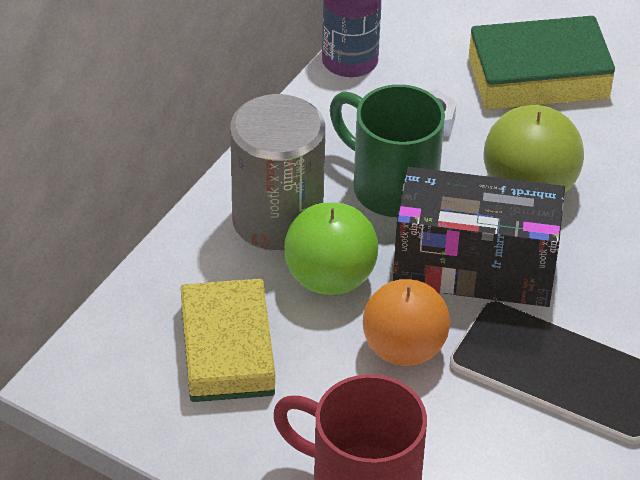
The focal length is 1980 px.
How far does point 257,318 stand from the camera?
1510 millimetres

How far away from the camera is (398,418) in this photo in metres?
1.421

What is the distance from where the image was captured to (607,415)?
4.837 ft

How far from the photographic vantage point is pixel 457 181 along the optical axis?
1547 millimetres

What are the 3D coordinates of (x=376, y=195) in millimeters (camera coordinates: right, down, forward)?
(46, -36, 1612)

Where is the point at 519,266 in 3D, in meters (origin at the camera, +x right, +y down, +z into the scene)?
(0.154, 0.020, 1.529)

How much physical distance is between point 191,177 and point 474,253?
0.708 metres

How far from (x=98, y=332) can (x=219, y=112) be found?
0.681m

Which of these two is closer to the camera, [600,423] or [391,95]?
[600,423]

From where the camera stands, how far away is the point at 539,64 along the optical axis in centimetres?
170.3

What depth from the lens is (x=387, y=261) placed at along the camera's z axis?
5.214ft

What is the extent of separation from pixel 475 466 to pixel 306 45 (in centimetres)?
95.5

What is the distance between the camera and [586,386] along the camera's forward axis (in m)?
1.493

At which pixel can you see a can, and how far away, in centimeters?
(275,166), 152.1 centimeters

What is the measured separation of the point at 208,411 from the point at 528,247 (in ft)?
0.896

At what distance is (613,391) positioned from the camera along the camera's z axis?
149.0 cm

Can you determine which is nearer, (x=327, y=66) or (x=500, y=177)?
(x=500, y=177)

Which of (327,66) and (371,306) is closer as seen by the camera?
(371,306)
